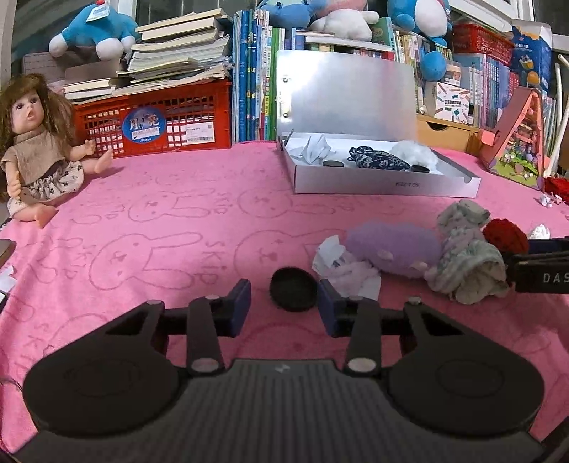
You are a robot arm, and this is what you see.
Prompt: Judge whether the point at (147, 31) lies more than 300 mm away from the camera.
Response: Yep.

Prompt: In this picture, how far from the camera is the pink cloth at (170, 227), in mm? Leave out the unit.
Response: 250

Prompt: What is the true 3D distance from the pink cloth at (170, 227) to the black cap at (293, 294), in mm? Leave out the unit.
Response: 150

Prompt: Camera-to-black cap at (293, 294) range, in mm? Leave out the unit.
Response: 171

